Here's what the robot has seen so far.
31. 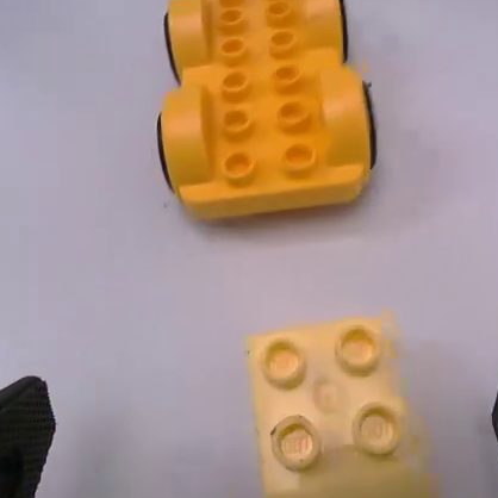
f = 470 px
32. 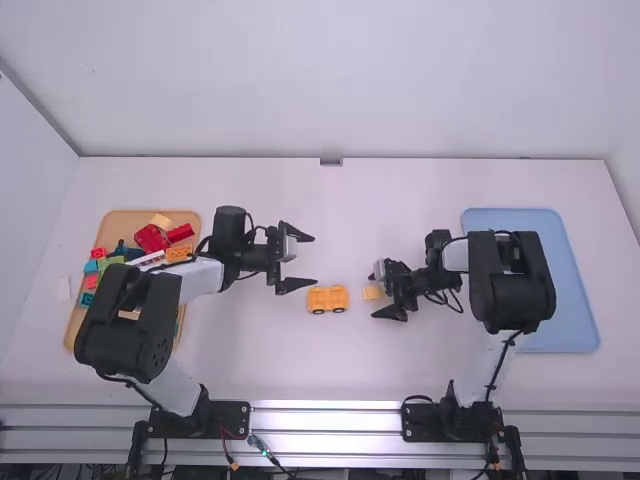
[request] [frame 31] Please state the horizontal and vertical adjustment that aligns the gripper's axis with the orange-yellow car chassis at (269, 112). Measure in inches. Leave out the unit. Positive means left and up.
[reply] (+0, +2)
